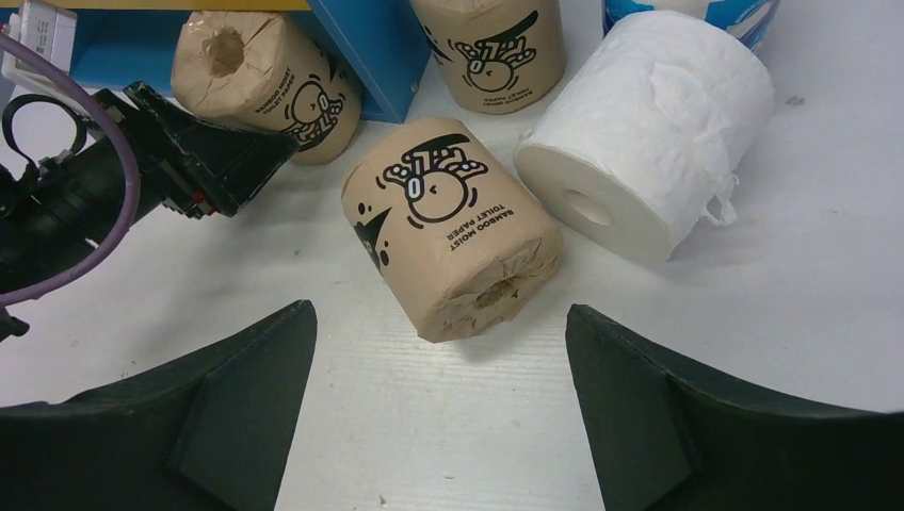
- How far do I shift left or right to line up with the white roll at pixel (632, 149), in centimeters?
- Right by 9.5 cm
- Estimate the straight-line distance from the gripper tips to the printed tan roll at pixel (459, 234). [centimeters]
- 10.6 cm
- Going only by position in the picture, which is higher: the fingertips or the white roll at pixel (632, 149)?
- The white roll at pixel (632, 149)
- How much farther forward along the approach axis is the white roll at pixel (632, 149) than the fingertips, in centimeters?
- 10.5 cm
